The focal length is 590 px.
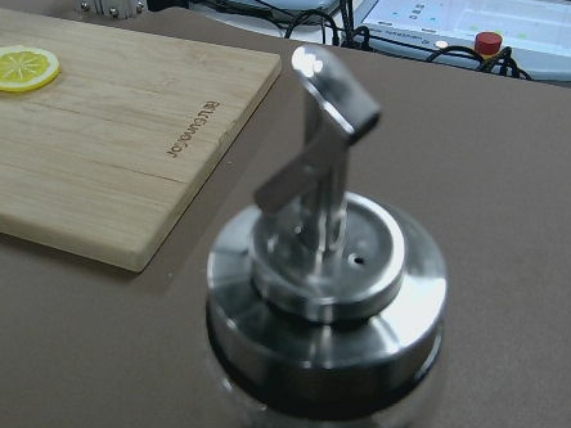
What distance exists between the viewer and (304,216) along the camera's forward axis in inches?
4.71

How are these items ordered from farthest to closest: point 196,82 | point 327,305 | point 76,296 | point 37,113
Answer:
1. point 196,82
2. point 37,113
3. point 76,296
4. point 327,305

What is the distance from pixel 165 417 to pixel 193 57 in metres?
0.309

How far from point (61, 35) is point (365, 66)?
0.270 m

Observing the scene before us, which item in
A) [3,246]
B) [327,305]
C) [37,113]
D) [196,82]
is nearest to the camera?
[327,305]

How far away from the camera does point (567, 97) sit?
0.471 m

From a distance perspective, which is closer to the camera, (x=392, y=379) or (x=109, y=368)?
(x=392, y=379)

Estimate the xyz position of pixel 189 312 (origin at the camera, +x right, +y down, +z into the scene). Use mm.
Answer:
(-51, 53, 320)

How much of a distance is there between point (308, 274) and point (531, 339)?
23.2cm

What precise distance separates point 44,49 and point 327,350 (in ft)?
1.543

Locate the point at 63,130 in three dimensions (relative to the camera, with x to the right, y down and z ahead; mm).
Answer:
(-156, -59, 413)

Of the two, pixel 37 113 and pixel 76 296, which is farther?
pixel 37 113

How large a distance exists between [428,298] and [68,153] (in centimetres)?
32.8

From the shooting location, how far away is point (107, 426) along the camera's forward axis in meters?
0.273

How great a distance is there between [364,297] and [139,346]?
215 mm

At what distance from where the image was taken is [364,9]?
0.758m

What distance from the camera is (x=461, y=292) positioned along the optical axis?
331 mm

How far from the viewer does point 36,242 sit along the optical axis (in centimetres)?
35.5

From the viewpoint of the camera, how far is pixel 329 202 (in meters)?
0.117

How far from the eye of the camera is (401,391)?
12.3 cm

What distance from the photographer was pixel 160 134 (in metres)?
0.410

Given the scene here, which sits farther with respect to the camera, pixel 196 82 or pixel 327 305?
pixel 196 82

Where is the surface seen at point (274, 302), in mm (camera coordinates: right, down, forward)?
(-2, 17, 118)
